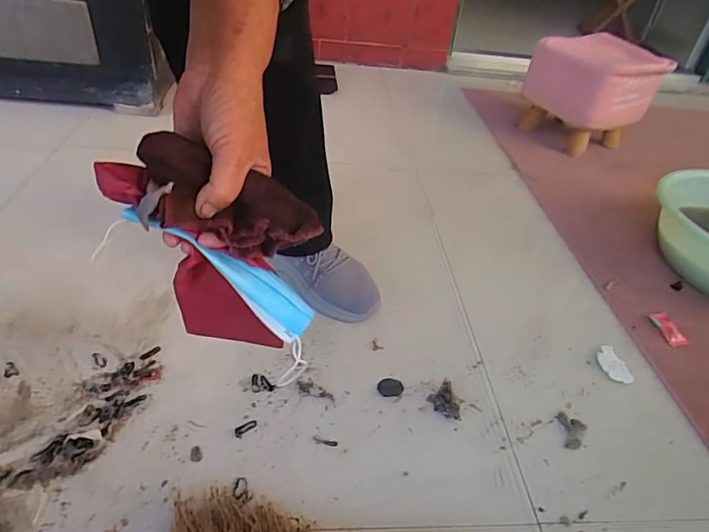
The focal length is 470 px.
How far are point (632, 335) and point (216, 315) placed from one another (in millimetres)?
658

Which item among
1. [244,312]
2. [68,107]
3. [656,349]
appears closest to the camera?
[244,312]

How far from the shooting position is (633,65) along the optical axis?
1.121 meters

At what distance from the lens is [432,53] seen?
5.746ft

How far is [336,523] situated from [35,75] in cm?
125.2

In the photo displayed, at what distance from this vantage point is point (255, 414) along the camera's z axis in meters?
0.570

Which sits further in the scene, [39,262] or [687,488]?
[39,262]

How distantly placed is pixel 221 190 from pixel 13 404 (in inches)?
16.99

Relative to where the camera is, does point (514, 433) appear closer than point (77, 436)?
No

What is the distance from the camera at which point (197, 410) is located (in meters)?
0.567

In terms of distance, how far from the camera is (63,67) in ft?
3.752

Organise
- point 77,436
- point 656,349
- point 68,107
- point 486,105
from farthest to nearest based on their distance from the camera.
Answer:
point 486,105 > point 68,107 > point 656,349 > point 77,436

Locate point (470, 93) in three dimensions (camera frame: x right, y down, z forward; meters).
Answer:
(0.374, -0.553, 1.500)

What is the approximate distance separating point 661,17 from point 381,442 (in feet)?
8.032

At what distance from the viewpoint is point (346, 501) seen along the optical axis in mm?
495

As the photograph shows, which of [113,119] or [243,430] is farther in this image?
[113,119]

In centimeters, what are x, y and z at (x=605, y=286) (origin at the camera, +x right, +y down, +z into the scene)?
(43.7, 3.6, 81.4)

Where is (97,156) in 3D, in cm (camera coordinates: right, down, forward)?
(-60.2, -25.6, 109.4)

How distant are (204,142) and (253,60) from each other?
73 mm

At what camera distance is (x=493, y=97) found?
143.7 centimetres

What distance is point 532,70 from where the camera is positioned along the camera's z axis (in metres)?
1.278

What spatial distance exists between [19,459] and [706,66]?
242.5 cm

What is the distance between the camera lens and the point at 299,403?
0.587 meters
